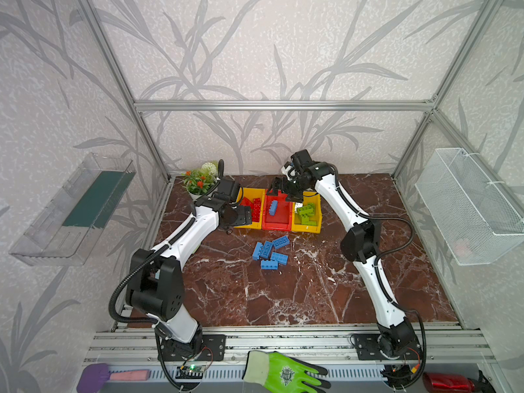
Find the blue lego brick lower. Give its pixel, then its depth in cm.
(269, 264), 90.6 cm
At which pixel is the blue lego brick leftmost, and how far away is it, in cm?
(258, 245), 95.1 cm
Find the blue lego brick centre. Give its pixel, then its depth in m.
(282, 259), 0.932 m
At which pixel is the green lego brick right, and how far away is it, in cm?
(305, 221), 102.8 cm
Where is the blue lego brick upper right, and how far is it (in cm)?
(280, 243), 96.6 cm
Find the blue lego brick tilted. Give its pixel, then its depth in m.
(264, 252), 0.944 m
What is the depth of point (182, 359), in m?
0.72
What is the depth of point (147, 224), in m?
1.10
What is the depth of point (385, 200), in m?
1.14
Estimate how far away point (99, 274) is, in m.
0.81
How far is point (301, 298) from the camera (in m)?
0.85
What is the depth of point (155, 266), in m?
0.49
